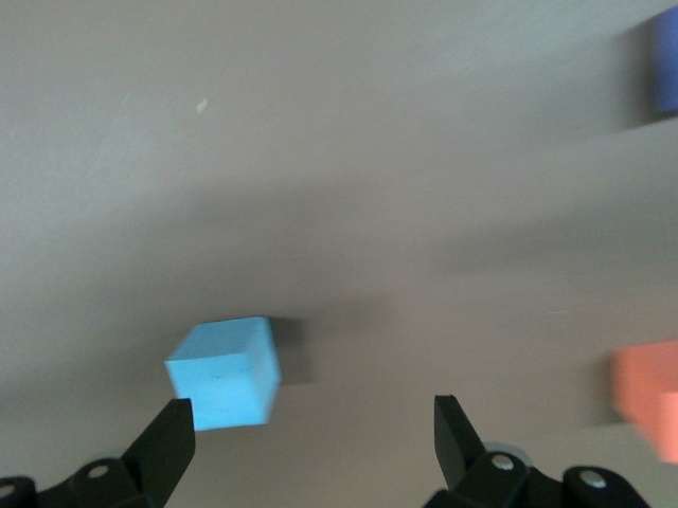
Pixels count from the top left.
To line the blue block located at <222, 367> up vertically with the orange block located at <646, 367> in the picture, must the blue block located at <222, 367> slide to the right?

yes

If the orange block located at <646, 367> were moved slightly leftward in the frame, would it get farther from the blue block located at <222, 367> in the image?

no

